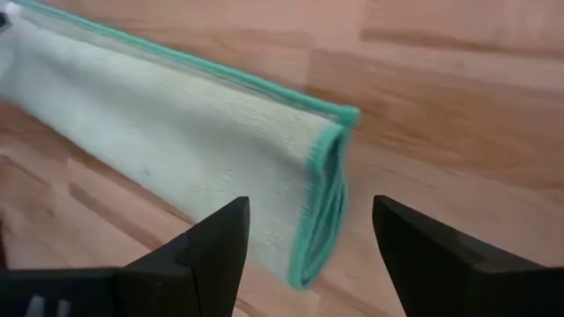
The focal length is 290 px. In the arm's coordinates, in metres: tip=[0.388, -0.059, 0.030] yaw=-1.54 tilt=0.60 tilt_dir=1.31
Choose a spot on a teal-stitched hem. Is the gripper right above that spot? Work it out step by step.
Teal-stitched hem: at (328, 195)
Spot straight below the gripper: (351, 185)
Offset right in the picture ≈ -0.010 m
Offset up in the picture ≈ -0.005 m
Picture right, in the arm's axes = (cos(yaw), sin(yaw)) = (cos(-1.54), sin(-1.54)) = (0.031, -1.000)
Picture up, in the arm's axes = (-sin(yaw), cos(yaw)) = (1.000, 0.031)
Move = offset right · picture right + offset up · picture up = -0.010 · (0.031, -1.000) + (-0.005) · (1.000, 0.031) = (-0.005, 0.010) m
Goal = tip + move = (0.388, -0.059) + (-0.005, 0.010) = (0.383, -0.049) m
Length of the move = √((-0.005)² + 0.010²) = 0.011 m
Lined up (within 0.02 m)? 0.011 < 0.02, so yes
